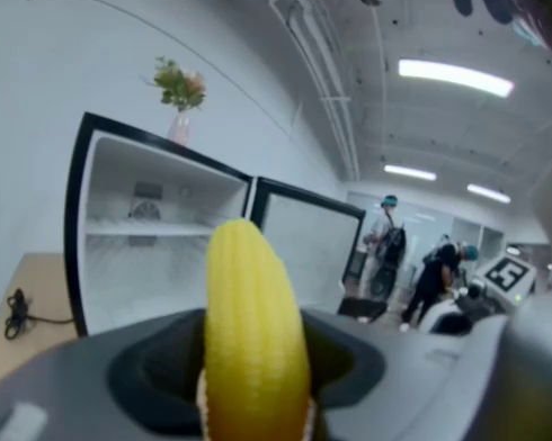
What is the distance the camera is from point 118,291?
0.344 meters

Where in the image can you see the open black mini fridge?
(159,235)

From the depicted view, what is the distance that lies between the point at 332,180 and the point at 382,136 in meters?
1.602

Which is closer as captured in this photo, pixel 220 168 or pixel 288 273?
pixel 220 168

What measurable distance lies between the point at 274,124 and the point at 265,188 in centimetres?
167.2

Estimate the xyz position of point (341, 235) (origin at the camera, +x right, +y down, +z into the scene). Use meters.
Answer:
(0.226, 0.051, 0.577)

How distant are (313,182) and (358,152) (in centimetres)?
172.7

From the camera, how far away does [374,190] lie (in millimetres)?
4560

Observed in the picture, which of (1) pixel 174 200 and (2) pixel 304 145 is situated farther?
(2) pixel 304 145

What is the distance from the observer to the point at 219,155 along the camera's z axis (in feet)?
4.074

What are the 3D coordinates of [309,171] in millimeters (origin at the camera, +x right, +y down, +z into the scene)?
(575, -831, 2869)

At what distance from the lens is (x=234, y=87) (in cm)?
121.5

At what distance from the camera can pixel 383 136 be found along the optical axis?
354.6 cm

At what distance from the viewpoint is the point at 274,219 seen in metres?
0.486

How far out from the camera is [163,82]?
332mm

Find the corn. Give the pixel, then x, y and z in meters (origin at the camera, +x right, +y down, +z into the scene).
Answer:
(254,356), at (-0.008, 0.060, 0.063)

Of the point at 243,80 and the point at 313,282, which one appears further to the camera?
the point at 243,80

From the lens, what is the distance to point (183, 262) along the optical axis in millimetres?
549

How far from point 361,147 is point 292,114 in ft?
8.390
